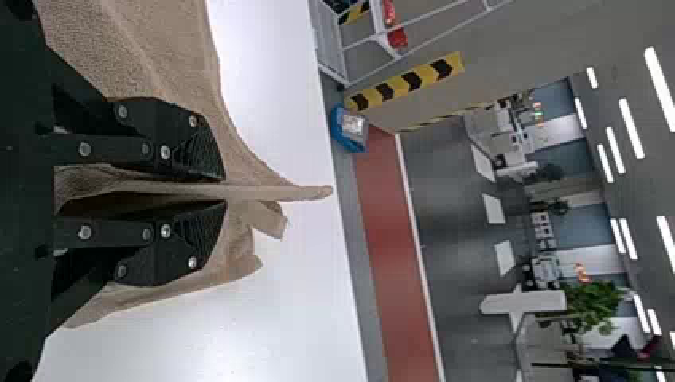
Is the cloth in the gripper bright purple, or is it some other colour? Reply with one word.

Tan

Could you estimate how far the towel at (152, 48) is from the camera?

0.29 meters

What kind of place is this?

It looks like a large indoor workspace or lab with grey floors, workstations and rows of ceiling lights.

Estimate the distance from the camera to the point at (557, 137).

11.73 meters

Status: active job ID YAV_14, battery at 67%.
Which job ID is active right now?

The active job ID is YAV_14.

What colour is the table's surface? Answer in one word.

White

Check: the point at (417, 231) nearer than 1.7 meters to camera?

No

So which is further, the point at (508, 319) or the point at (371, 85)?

The point at (508, 319)

